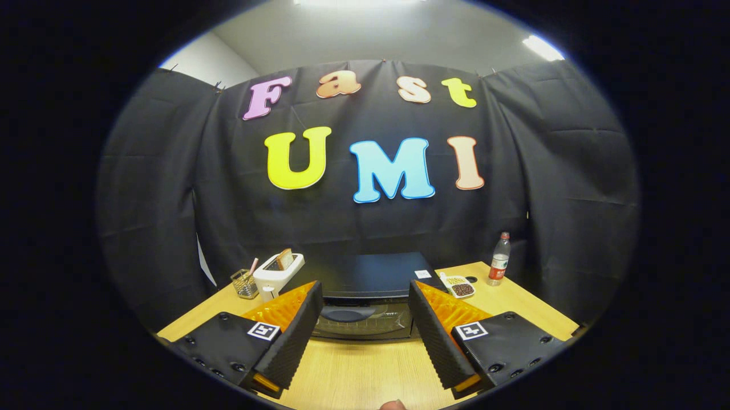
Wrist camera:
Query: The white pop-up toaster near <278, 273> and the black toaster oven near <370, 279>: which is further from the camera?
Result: The white pop-up toaster.
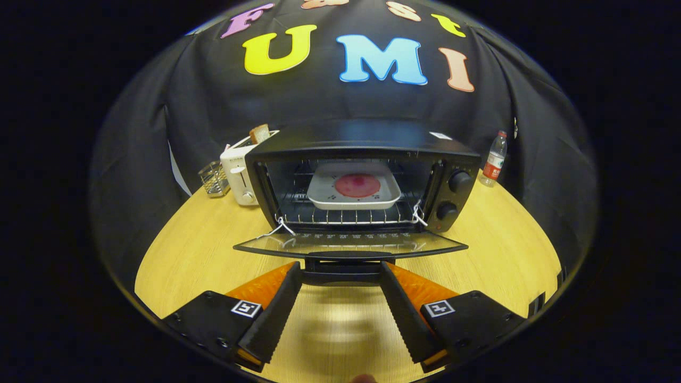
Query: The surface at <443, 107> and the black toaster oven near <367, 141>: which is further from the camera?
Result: The surface at <443, 107>.
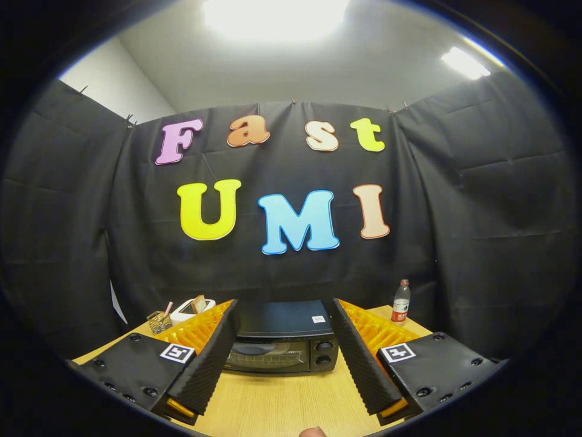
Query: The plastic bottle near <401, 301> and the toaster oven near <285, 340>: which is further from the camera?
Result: The plastic bottle.
